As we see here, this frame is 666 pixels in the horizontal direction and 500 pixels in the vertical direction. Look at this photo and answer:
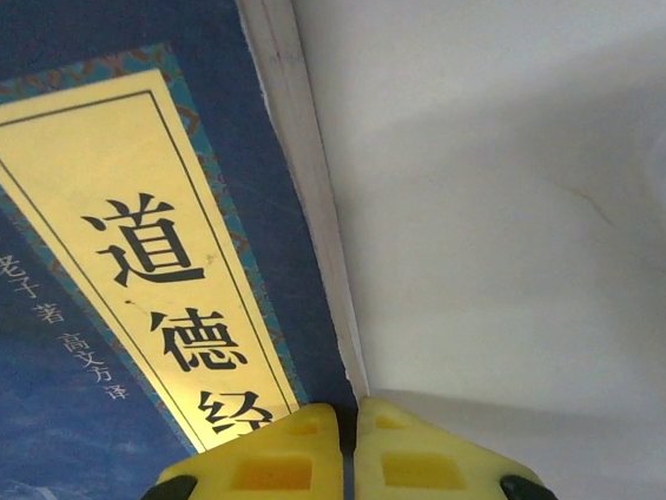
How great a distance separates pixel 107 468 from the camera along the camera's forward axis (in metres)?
0.12

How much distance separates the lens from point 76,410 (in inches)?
4.17

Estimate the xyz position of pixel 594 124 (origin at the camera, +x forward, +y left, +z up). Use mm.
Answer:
(61, -35, 17)

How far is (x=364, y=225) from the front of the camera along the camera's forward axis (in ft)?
0.26

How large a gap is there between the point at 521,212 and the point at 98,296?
72mm

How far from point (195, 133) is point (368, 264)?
0.125 ft

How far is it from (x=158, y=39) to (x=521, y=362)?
0.258ft

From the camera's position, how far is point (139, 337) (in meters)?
0.09

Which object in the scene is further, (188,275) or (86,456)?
(86,456)

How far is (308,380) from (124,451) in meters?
0.06

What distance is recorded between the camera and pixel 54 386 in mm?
101

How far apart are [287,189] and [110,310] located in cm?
4.4

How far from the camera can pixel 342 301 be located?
0.08 m

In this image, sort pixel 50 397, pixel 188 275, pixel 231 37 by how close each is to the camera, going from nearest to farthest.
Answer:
pixel 231 37, pixel 188 275, pixel 50 397

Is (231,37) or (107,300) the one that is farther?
(107,300)

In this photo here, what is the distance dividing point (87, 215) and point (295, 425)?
0.05 meters

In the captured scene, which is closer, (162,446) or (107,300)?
(107,300)

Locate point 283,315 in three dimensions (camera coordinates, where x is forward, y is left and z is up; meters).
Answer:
(0.077, 0.008, -0.011)

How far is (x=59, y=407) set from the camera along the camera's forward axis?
0.11 metres

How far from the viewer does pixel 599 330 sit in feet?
0.25

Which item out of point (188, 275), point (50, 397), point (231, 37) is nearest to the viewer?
point (231, 37)

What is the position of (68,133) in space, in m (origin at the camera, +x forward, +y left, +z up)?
(0.063, 0.036, 0.016)

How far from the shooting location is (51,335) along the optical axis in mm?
90
